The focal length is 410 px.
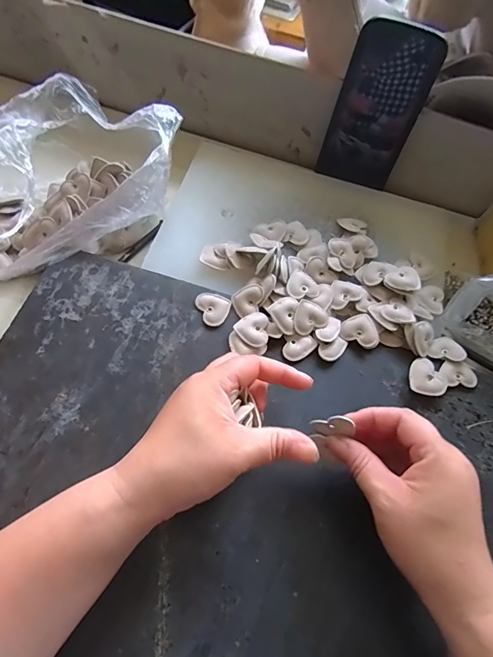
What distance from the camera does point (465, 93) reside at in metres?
0.40

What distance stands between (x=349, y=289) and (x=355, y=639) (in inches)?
10.81

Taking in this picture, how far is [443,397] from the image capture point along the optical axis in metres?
0.36

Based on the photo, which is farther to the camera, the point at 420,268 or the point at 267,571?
the point at 420,268

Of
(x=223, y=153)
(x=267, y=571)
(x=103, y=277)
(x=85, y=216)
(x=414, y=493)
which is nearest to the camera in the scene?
(x=414, y=493)

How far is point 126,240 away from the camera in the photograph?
42.2 centimetres

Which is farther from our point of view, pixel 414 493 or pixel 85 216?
pixel 85 216

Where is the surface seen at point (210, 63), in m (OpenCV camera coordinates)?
(-0.040, -0.292, 0.450)

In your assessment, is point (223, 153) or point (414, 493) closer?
point (414, 493)

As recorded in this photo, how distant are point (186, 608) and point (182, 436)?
0.422 ft

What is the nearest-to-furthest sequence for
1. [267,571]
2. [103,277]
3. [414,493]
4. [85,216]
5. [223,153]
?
[414,493]
[267,571]
[85,216]
[103,277]
[223,153]

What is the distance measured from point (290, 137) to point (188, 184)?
14.8cm

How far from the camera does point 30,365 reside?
0.34m

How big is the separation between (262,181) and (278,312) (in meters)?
0.18

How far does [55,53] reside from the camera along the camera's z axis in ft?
1.61

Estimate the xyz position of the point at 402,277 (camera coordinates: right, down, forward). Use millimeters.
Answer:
(147, -49, 386)

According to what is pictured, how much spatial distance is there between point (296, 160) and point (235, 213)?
0.456 ft

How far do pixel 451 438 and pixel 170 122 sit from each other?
0.35 metres

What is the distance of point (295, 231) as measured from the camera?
423mm

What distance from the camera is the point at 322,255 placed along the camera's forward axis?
0.41 m

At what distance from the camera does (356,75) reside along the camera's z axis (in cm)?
41.0

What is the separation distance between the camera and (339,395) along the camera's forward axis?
0.36m

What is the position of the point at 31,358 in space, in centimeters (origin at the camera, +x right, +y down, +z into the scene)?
(-17.8, 2.5, 33.9)
